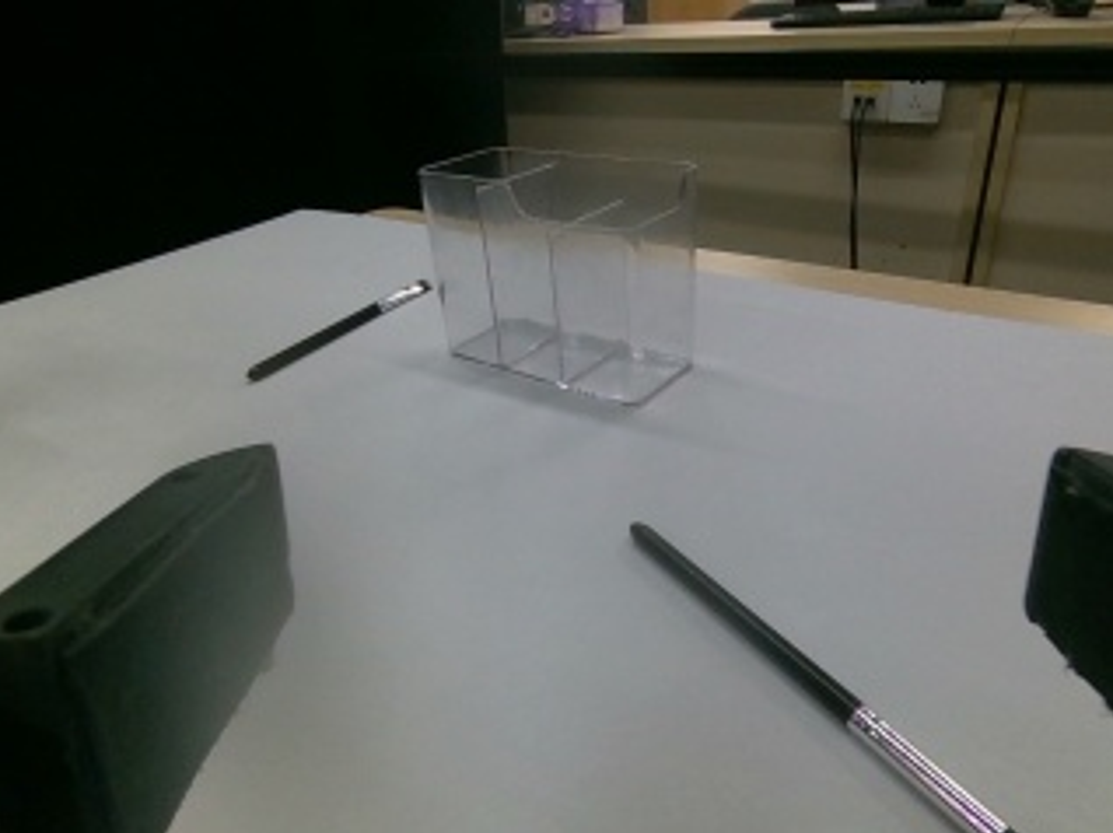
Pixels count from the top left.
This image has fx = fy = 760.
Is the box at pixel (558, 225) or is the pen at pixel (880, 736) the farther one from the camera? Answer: the box
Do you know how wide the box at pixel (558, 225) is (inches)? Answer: 5.2 inches
